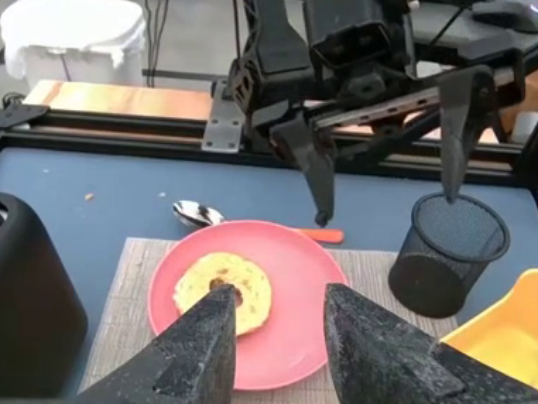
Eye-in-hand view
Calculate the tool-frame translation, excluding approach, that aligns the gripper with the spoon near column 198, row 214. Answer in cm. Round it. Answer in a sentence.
The sideways and vertical offset from the gripper's axis to the spoon near column 198, row 214 is 7 cm to the left and 12 cm down.
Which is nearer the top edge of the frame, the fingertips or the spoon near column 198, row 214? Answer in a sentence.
The spoon near column 198, row 214 is closer to the top edge than the fingertips.
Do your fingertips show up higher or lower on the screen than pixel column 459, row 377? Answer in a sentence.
In the shot, the fingertips appear higher than pixel column 459, row 377.
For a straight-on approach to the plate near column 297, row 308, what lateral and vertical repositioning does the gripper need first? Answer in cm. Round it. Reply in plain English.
4 cm to the right and 18 cm down, then it's aligned.
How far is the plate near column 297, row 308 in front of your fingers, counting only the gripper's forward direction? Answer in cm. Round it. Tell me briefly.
32 cm from the fingertips.
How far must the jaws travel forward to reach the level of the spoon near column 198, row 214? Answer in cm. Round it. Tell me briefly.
The spoon near column 198, row 214: 42 cm.
